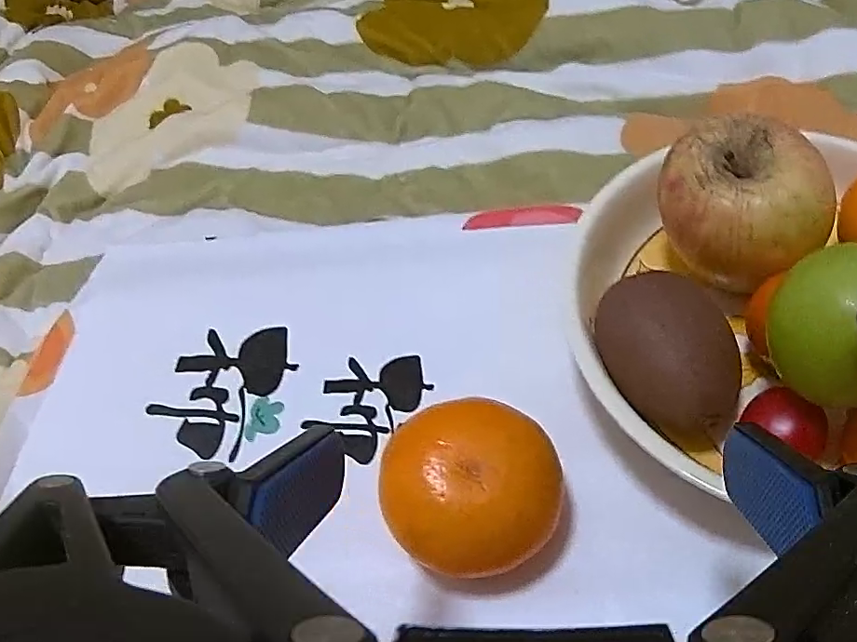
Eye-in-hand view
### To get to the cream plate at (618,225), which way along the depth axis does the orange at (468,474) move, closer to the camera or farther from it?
farther

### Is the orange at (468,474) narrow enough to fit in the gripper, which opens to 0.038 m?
No

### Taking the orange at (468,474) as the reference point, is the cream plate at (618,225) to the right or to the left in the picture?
right

